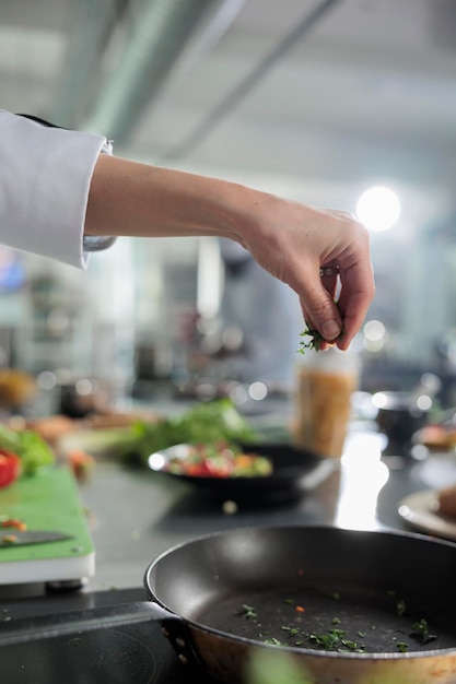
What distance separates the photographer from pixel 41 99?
6.30m

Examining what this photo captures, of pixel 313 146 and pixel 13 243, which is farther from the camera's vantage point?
pixel 313 146

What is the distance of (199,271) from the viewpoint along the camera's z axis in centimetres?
1068

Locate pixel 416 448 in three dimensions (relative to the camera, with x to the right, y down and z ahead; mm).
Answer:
(564, 320, 2213)

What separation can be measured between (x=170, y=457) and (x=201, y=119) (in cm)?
553

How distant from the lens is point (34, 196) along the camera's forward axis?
0.82 m

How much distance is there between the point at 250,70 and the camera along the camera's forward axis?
5102mm

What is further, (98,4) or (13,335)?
(13,335)

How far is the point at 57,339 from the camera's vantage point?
9664 millimetres

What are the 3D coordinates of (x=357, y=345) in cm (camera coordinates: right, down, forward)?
(154, 5, 880)

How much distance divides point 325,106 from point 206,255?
4.65 m

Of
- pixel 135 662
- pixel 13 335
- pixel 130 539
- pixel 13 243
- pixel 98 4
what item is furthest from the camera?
pixel 13 335

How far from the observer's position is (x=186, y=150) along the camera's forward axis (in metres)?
7.40

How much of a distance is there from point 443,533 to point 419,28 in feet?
12.8

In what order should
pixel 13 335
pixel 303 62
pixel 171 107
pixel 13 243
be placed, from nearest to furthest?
pixel 13 243 < pixel 303 62 < pixel 171 107 < pixel 13 335

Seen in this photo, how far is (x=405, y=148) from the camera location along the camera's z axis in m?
7.67

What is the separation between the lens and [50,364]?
9680mm

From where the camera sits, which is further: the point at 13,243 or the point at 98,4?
the point at 98,4

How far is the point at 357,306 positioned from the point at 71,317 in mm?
9104

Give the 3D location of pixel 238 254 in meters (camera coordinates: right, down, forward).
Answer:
(0.09, -0.70, 5.88)

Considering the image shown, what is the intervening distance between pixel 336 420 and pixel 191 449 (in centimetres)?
42

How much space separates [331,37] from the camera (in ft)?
15.0

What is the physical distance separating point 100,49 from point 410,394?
2.48 m
